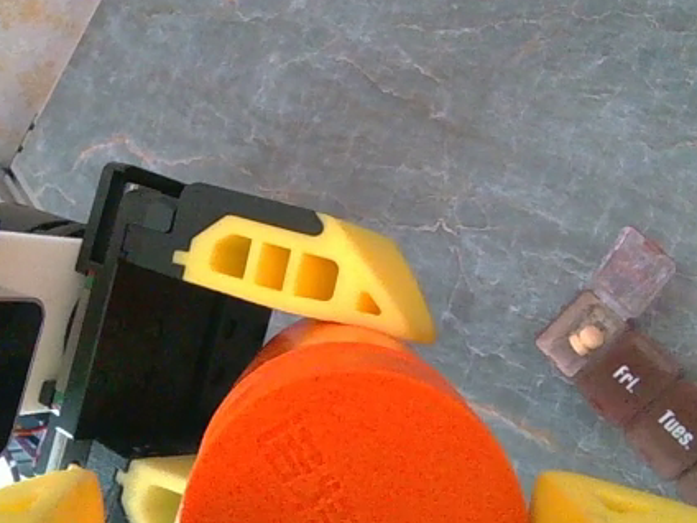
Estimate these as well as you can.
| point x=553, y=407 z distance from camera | 13.1 inches |
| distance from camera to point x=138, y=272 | 7.0 inches |
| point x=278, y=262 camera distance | 6.4 inches |
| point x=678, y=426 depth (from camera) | 11.0 inches |
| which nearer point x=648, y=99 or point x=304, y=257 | point x=304, y=257 |
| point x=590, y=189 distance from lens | 13.3 inches |
